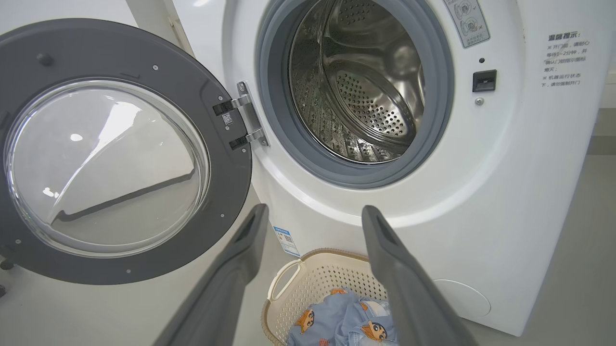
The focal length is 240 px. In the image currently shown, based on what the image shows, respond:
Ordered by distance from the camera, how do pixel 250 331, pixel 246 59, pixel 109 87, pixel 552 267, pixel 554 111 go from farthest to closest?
pixel 250 331
pixel 246 59
pixel 109 87
pixel 552 267
pixel 554 111

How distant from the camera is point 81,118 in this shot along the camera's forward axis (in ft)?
1.14

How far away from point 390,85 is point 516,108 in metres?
0.42

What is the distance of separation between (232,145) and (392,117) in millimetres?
439

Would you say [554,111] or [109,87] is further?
[109,87]

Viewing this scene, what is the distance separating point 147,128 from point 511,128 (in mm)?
501

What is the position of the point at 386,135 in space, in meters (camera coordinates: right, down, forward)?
(0.231, -0.110, 0.684)

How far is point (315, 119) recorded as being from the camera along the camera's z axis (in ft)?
2.20

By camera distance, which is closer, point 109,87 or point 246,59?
point 109,87

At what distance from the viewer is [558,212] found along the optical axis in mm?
251

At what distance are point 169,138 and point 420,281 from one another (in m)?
0.44

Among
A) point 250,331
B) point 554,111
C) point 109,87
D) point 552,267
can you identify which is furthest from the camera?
point 250,331

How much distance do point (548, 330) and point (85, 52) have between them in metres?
0.87

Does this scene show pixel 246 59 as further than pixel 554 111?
Yes

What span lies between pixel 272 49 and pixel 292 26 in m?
0.05

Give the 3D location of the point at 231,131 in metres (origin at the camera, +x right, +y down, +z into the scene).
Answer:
(-0.146, -0.082, 0.466)

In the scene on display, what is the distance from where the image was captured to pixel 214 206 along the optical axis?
1.603 feet

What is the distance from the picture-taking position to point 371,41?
0.57 meters

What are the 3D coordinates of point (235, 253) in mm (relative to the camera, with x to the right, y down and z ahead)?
(-23, 26, 76)

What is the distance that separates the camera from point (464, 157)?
11.80 inches

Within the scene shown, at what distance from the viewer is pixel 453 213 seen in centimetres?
33.1

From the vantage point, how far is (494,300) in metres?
0.36

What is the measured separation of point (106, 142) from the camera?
0.37 m
